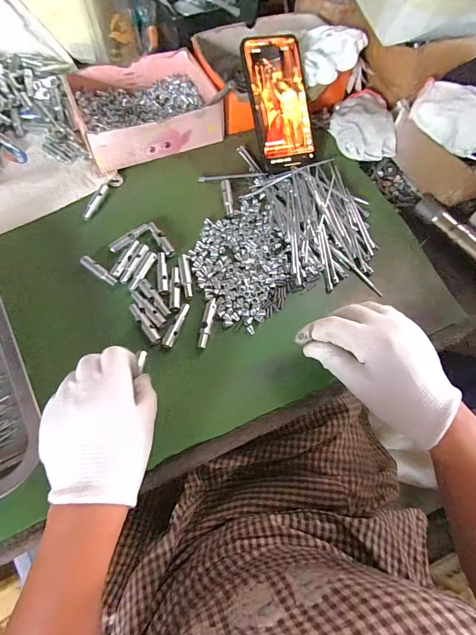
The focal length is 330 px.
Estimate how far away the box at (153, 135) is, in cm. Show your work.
Edges: (86, 139), (222, 100)
Physical span across the view ≈ 18.8 cm
Apparent span = √((222 − 86)² + (139 − 100)²) = 141 px
Distance = focal length × physical span / apparent span = 330 × 18.8 / 141 = 44.0 cm
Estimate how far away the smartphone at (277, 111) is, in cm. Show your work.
Edges: (267, 36), (291, 166)
Physical span across the view ≈ 17.0 cm
Apparent span = √((291 − 267)² + (166 − 36)²) = 132 px
Distance = focal length × physical span / apparent span = 330 × 17.0 / 132 = 42.5 cm
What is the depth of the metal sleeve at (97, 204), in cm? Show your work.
Edges: (107, 184), (84, 220)
Physical span across the view ≈ 5.4 cm
Apparent span = √((107 − 84)² + (220 − 184)²) = 43 px
Distance = focal length × physical span / apparent span = 330 × 5.4 / 43 = 41.4 cm
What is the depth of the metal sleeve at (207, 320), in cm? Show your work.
Edges: (213, 297), (200, 350)
Physical span across the view ≈ 5.8 cm
Apparent span = √((213 − 200)² + (350 − 297)²) = 55 px
Distance = focal length × physical span / apparent span = 330 × 5.8 / 55 = 34.8 cm
